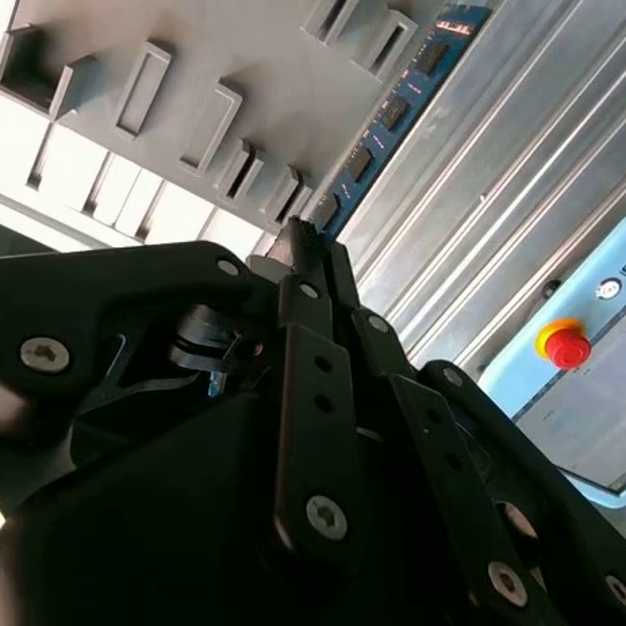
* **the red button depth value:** 0.38 m
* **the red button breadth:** 0.03 m
